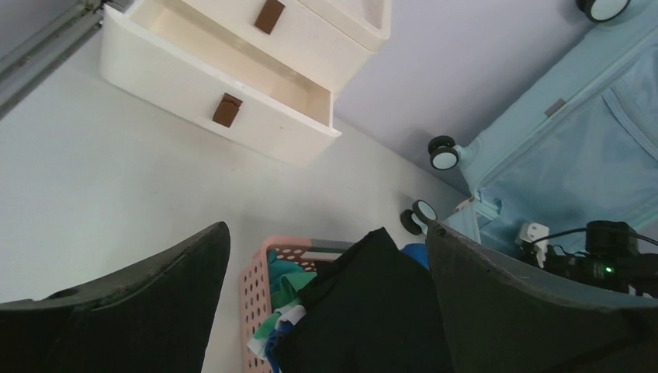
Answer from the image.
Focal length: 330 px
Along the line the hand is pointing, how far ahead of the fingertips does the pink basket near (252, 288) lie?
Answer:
63 mm.
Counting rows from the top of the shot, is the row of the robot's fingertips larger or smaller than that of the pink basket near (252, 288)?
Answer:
Smaller.
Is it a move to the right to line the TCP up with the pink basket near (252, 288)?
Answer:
No.
